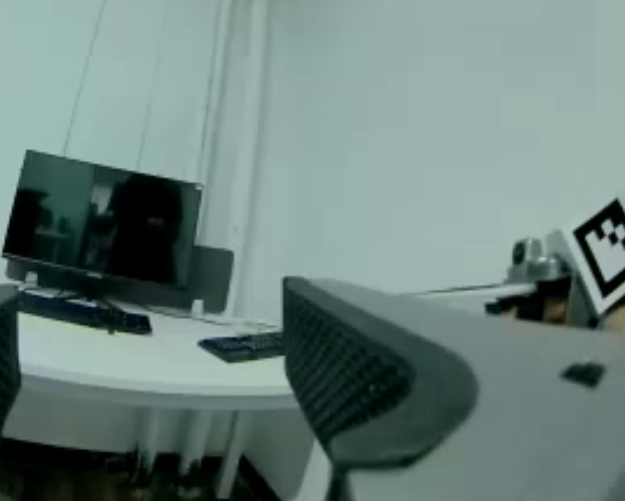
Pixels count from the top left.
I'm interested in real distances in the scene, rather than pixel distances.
[INFO] the spot at pixel (342,204) / the spot at pixel (165,12) distance: 4 feet.
[INFO] distance from camera to the spot at pixel (153,314): 4 feet.
[INFO] dist the spot at pixel (253,420) to the spot at pixel (190,190): 3 feet.
[INFO] 3D dist the spot at pixel (363,94) to the spot at pixel (57,148): 4 feet.
[INFO] the spot at pixel (363,94) distance from viewpoint: 4 feet.
[INFO] depth at the spot at pixel (57,148): 3 feet.
[INFO] lens-to-spot at pixel (190,190) distance: 4 feet.
